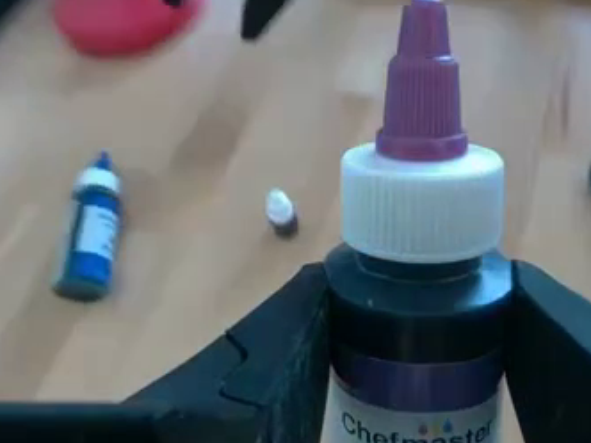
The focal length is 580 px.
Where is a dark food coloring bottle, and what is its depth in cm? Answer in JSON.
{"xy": [417, 269], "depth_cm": 9.2}
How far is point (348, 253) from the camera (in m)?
0.101
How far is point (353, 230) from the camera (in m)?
0.094
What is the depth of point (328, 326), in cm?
9.2
